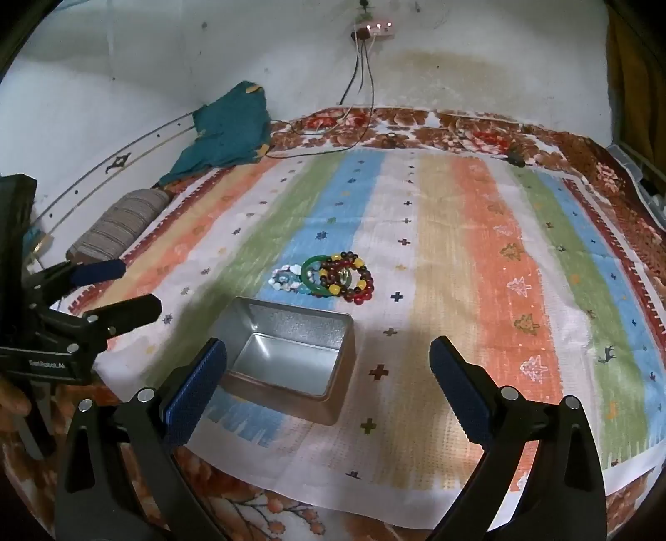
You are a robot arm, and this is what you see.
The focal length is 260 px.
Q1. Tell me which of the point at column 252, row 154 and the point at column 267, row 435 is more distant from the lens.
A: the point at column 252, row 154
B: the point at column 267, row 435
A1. A

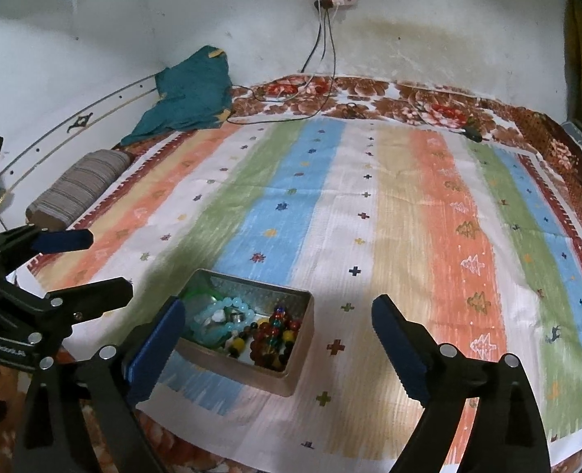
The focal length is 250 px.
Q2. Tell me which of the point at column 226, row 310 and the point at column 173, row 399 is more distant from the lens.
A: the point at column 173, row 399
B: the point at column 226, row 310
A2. B

